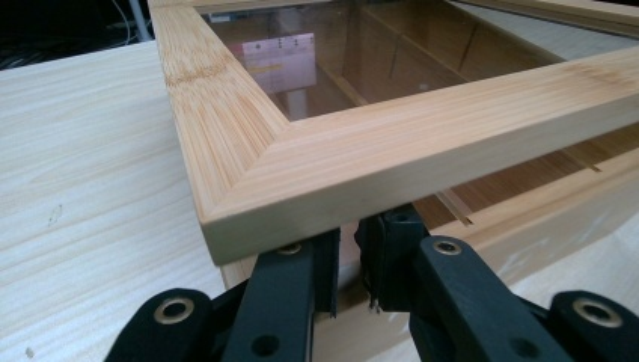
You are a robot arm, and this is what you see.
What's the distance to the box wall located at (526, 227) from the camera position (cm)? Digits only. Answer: 10.6
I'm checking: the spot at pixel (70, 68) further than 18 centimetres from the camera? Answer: yes
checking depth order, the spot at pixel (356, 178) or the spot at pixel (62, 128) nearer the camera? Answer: spot at pixel (356, 178)
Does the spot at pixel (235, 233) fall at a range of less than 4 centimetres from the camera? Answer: no
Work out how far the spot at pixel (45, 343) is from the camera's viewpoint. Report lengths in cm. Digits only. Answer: 14.6
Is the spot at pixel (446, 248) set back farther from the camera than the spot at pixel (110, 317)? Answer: no
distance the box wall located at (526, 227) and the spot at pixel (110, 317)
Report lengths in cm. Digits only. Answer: 18.2
